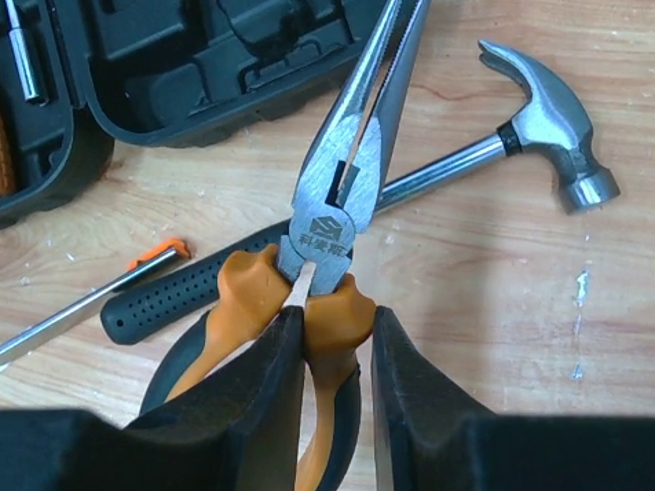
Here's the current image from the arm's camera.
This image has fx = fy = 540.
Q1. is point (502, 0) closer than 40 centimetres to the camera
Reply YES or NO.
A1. YES

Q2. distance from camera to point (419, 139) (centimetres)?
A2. 21.8 centimetres

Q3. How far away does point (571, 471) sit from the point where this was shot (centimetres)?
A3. 3.1 centimetres

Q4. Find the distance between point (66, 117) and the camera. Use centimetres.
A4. 22.5 centimetres

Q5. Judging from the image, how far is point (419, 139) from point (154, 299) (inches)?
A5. 5.1 inches

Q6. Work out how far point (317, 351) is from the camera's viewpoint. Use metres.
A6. 0.136 metres

